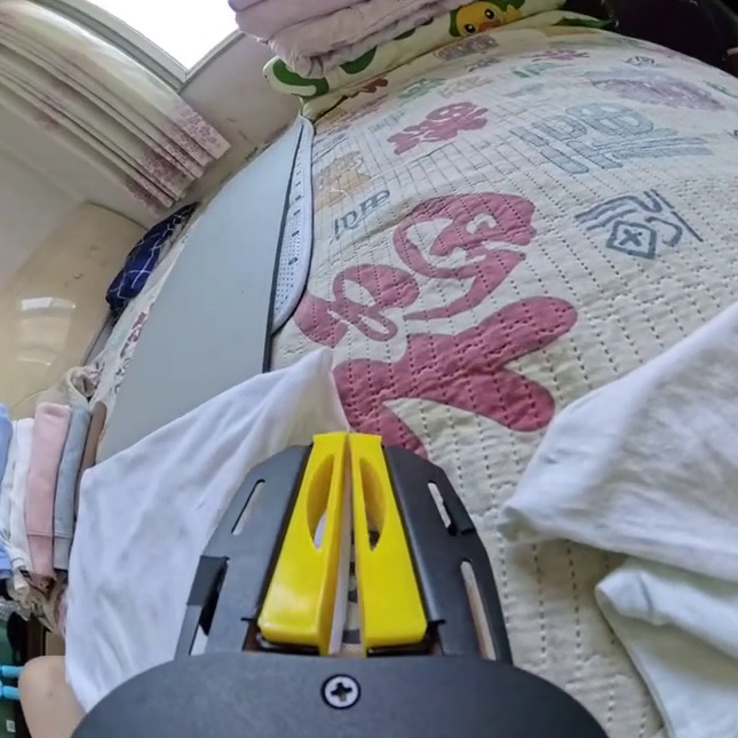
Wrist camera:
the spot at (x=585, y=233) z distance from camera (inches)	8
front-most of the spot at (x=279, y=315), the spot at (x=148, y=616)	spot at (x=148, y=616)
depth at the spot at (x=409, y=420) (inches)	8
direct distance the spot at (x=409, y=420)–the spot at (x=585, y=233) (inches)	7
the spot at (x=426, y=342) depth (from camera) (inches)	9
